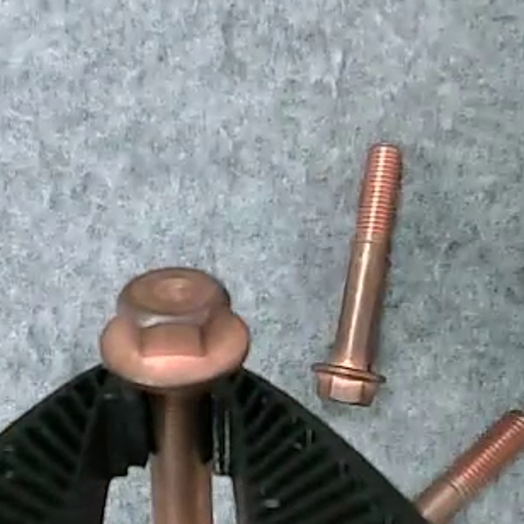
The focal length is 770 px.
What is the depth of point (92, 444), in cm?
11.0
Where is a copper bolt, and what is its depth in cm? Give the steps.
Location: (346, 378)
Opposite edges: (340, 401), (402, 164)
Apparent span = √((402 − 340)² + (401 − 164)²) = 245 px
Real span ≈ 7.0 cm
Distance from the camera = focal length × real span ÷ apparent span = 770 × 7.0 ÷ 245 = 22.0 cm
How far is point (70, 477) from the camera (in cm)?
10.1
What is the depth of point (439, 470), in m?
0.215
